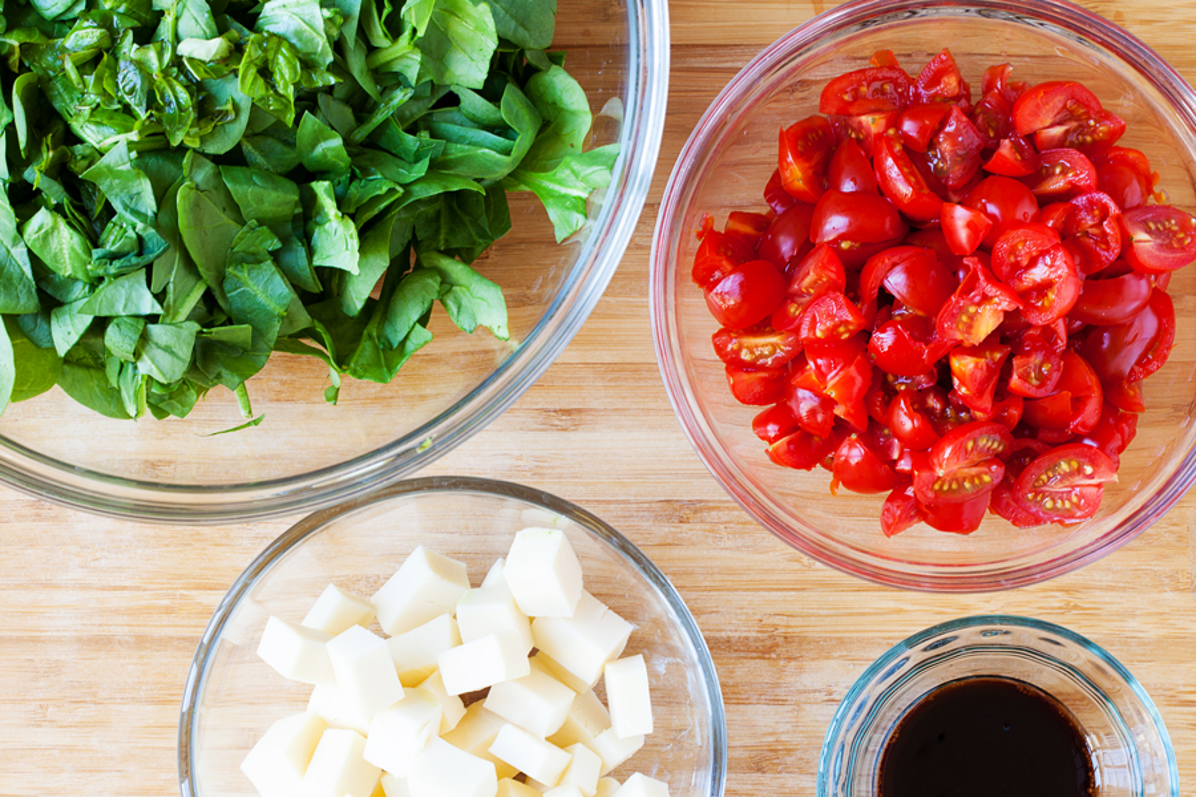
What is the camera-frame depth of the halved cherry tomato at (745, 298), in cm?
63.0
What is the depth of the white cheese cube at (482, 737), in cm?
67.0
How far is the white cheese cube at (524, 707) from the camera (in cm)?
66.2
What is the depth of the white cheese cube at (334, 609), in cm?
66.8
